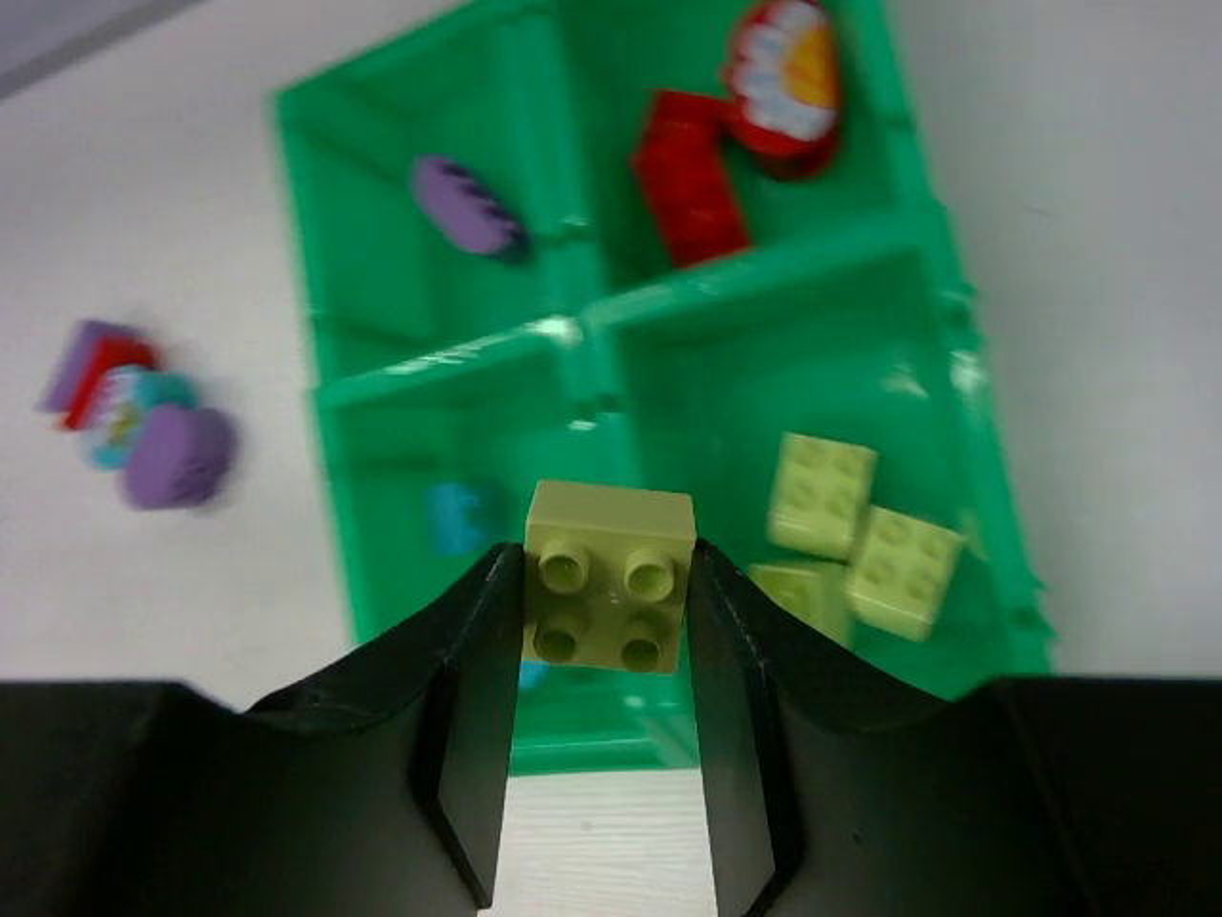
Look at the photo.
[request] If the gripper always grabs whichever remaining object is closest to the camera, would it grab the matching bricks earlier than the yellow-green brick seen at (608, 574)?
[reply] No.
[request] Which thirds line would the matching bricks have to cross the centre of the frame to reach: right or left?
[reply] Left.
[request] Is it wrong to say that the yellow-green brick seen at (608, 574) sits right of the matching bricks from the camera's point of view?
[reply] Yes.
